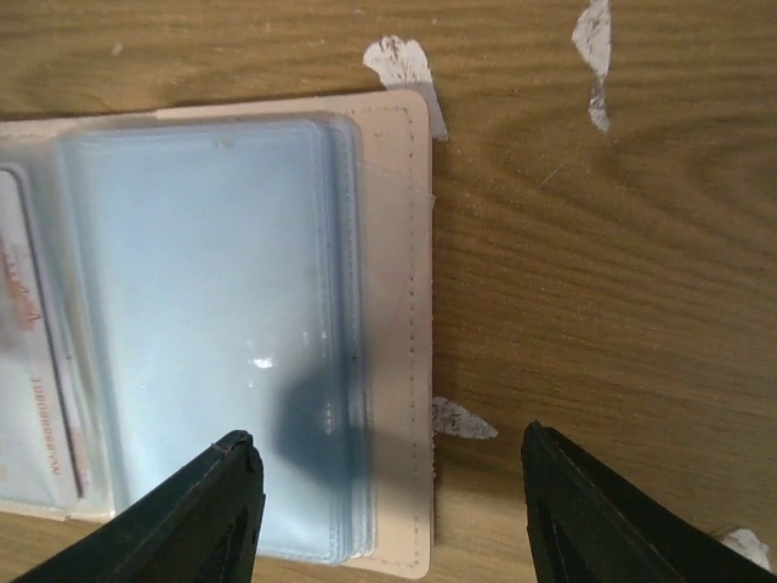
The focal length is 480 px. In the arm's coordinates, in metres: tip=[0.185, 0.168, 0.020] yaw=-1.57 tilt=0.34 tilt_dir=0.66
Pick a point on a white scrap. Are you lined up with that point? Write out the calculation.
White scrap: at (397, 60)
Where the gripper would land: (399, 441)
Error right in the image: about 0.000 m
Error up in the image: about 0.077 m
Image right, in the arm's axes = (cos(yaw), sin(yaw)) = (cos(-1.57), sin(-1.57)) = (0.001, -1.000)
Image up, in the arm's axes = (-sin(yaw), cos(yaw)) = (1.000, 0.001)
Move = error right * image right + error up * image up = 0.000 * (0.001, -1.000) + 0.077 * (1.000, 0.001) = (0.077, 0.000) m
New position = tip + move = (0.185, 0.168) + (0.077, 0.000) = (0.262, 0.168) m
Distance to move = sqrt(0.077^2 + 0.000^2) = 0.077 m
Lined up (within 0.02 m)? 0.077 >= 0.02, so no
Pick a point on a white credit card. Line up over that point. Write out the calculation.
White credit card: at (37, 458)
Where the gripper would land: (399, 441)
Error right in the image: about -0.096 m
Error up in the image: about -0.014 m
Image right, in the arm's axes = (cos(yaw), sin(yaw)) = (cos(-1.57), sin(-1.57)) = (0.001, -1.000)
Image up, in the arm's axes = (-sin(yaw), cos(yaw)) = (1.000, 0.001)
Move = error right * image right + error up * image up = -0.096 * (0.001, -1.000) + (-0.014) * (1.000, 0.001) = (-0.014, 0.096) m
New position = tip + move = (0.185, 0.168) + (-0.014, 0.096) = (0.171, 0.264) m
Distance to move = sqrt((-0.014)^2 + 0.096^2) = 0.097 m
Lined up already (within 0.02 m)? 0.097 >= 0.02, so no
